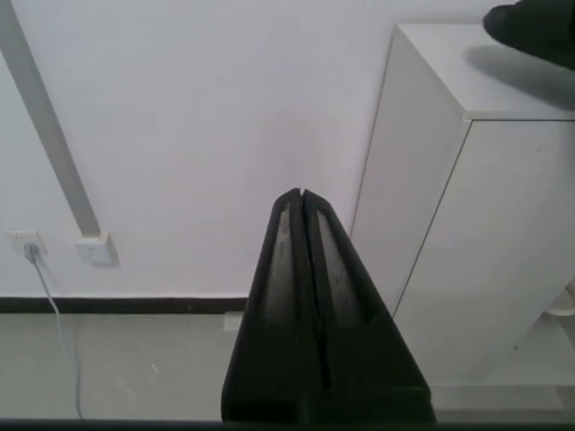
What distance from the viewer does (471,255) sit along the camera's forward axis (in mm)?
487

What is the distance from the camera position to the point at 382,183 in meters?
0.610

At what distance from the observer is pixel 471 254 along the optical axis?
485 mm

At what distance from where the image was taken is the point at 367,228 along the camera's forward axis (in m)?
0.700

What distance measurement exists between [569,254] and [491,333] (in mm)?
193

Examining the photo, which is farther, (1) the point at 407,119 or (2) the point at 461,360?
(2) the point at 461,360

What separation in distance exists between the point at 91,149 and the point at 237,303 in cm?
49.5

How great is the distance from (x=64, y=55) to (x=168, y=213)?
1.061 ft

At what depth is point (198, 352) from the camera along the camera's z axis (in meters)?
0.915

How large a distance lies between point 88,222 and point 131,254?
0.401ft

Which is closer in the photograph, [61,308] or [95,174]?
[95,174]

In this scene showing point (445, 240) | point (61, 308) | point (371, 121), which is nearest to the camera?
point (445, 240)

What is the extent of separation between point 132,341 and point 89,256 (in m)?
0.251

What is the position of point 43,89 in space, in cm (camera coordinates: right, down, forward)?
(-37.3, -19.3, 57.5)

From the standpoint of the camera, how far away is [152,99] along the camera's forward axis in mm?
598

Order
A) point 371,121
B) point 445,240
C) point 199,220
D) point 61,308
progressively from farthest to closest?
point 61,308 → point 199,220 → point 371,121 → point 445,240

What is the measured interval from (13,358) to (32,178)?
479 millimetres

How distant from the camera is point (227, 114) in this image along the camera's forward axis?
0.625 meters

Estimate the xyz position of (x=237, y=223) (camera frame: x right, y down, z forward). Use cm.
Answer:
(-10.3, 1.6, 78.5)

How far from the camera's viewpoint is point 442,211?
1.399 ft

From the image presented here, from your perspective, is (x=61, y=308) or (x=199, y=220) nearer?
(x=199, y=220)

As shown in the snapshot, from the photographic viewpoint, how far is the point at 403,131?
51.3 centimetres

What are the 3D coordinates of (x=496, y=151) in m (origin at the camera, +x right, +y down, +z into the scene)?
(0.197, -0.061, 0.378)
